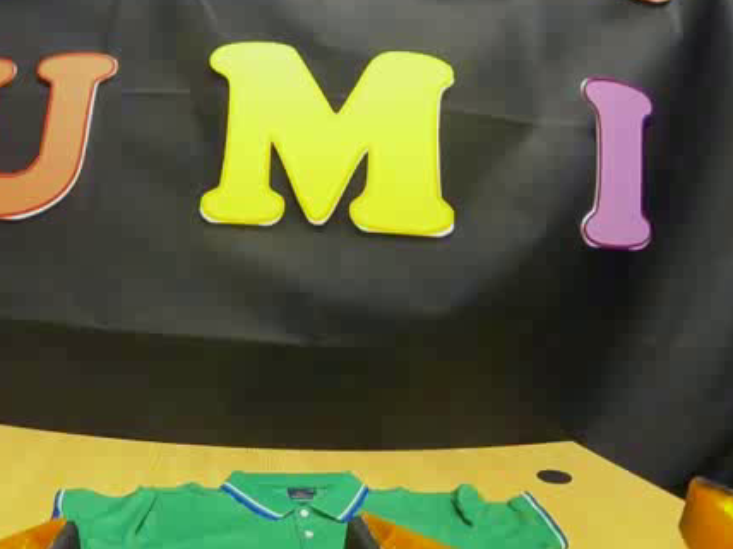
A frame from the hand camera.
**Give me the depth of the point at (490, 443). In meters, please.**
0.773

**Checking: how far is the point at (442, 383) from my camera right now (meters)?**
0.748

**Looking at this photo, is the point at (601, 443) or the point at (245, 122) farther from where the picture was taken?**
point at (601, 443)

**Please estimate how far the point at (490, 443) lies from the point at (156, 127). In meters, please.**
0.696

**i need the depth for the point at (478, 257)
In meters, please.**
0.751

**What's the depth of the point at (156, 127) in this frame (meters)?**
0.668

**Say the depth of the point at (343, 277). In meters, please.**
0.710

